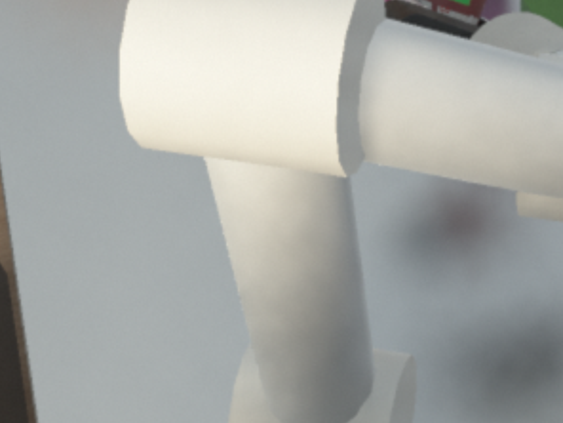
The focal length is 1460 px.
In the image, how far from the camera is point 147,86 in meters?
0.567

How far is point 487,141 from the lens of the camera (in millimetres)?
613

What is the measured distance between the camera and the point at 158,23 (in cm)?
56.3

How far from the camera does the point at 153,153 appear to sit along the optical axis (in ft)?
3.581

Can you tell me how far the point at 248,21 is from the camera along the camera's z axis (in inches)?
21.82

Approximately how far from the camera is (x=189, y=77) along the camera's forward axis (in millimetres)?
561

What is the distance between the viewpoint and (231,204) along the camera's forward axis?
62.4cm

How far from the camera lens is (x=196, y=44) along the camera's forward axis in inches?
21.98

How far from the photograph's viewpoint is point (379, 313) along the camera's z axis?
991 millimetres
